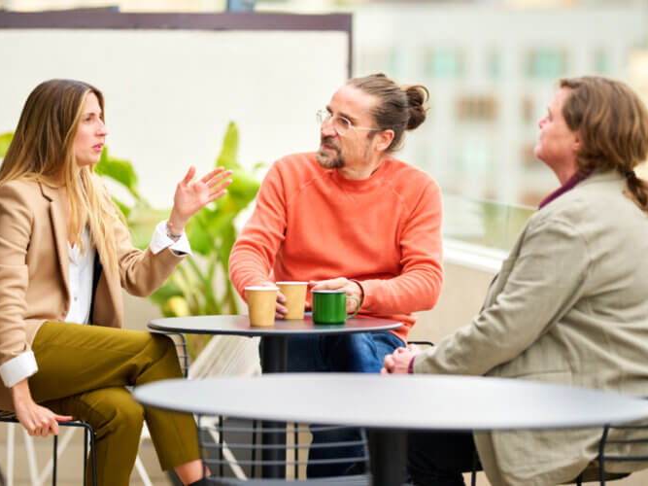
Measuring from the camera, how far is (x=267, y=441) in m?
3.90

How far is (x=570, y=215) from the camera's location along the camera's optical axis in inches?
134

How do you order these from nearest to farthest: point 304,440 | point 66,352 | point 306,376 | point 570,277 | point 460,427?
point 460,427 → point 306,376 → point 570,277 → point 66,352 → point 304,440

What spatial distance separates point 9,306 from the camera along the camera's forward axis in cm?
402

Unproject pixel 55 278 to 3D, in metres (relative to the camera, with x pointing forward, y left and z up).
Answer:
(4.35, 0.69, -0.09)

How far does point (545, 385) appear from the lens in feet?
9.05

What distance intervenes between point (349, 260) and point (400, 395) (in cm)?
236

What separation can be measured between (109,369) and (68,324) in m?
0.17

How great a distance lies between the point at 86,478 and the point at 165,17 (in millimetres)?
3754

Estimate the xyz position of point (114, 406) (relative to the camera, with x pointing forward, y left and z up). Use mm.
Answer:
(4072, 506, -395)

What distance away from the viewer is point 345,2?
9.16 meters

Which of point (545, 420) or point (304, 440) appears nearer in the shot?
point (545, 420)

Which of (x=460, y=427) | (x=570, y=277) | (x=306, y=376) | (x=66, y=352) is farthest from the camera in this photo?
(x=66, y=352)

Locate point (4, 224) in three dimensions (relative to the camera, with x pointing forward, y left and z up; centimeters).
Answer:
(421, 80, 5)

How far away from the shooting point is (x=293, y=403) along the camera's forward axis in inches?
91.6

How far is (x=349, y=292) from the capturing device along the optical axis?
14.8 ft

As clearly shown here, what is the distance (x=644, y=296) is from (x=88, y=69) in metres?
4.48

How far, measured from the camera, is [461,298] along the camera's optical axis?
22.1 ft

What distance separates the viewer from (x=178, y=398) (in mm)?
2387

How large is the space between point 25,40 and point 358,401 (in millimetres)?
5455

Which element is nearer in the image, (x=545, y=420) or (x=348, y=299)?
(x=545, y=420)

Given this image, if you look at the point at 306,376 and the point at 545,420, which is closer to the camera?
the point at 545,420

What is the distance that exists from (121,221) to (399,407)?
9.28 feet
